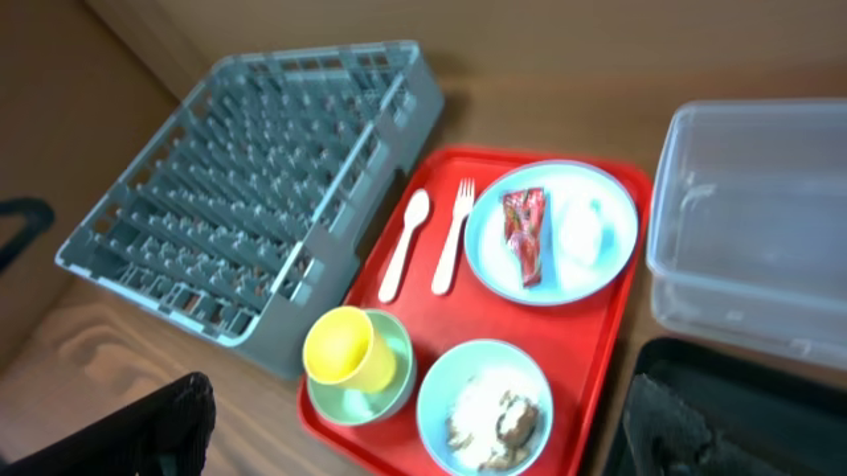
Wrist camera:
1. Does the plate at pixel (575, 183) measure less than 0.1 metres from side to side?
no
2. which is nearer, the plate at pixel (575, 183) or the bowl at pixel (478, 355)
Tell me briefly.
That's the bowl.
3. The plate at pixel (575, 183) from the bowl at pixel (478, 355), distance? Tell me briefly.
Estimated: 0.231 metres.
